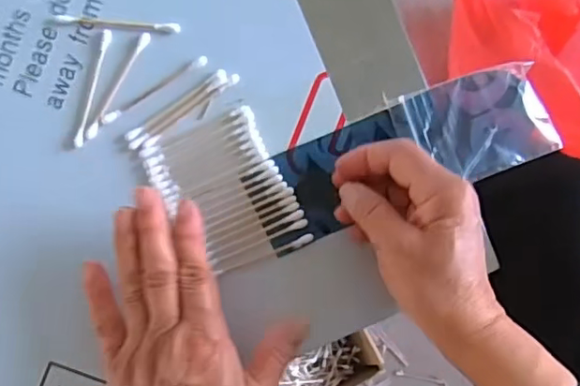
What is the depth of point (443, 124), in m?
0.363
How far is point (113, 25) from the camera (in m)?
0.351
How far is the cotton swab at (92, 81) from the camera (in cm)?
35.2
